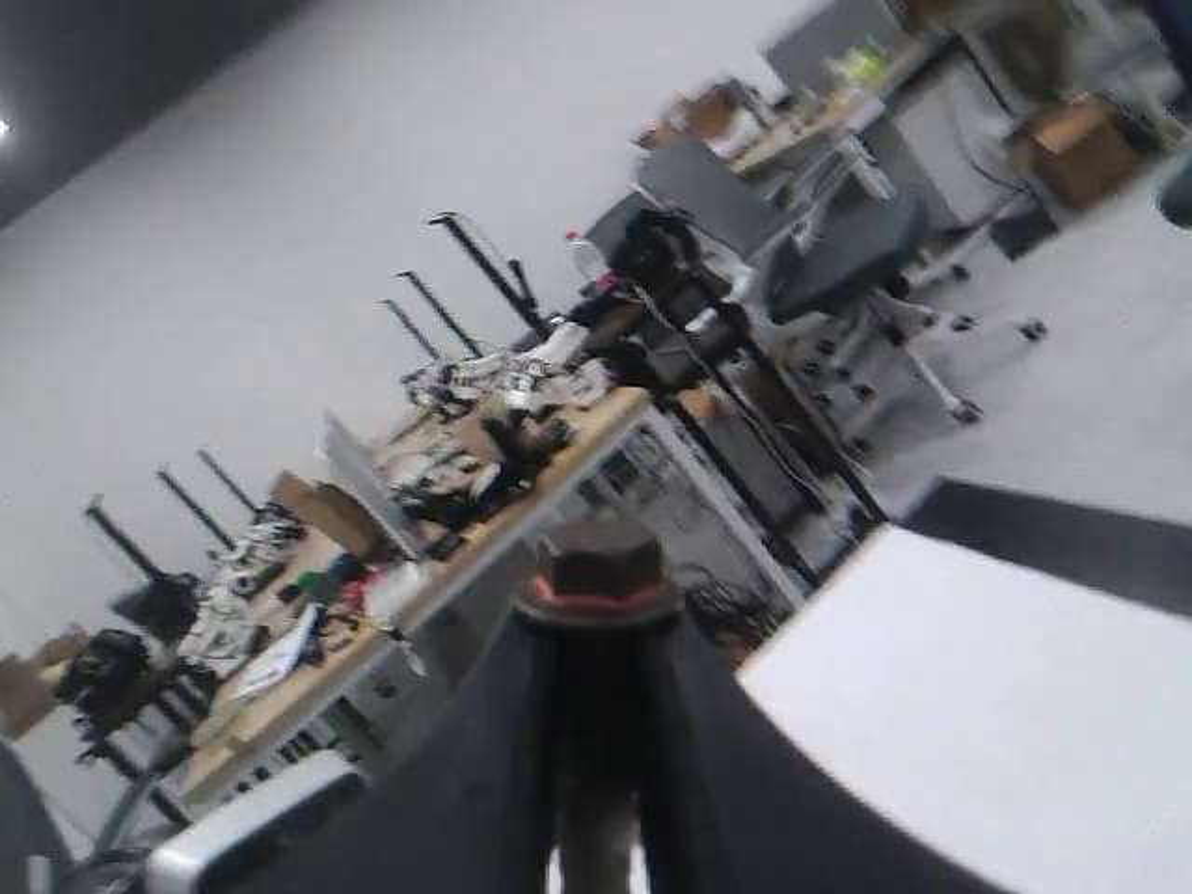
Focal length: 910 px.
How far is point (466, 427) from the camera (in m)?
2.125
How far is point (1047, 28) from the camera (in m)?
3.133
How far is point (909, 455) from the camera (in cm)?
256.5
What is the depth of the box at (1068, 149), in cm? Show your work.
Actual size ≈ 36.2 cm
Edges: (1043, 112), (1101, 196)
Size in pixels = √((1101 − 1043)² + (196 − 112)²) = 102 px
Distance from the camera = focal length × actual size / size in pixels = 910 × 36.2 / 102 = 323.0 cm
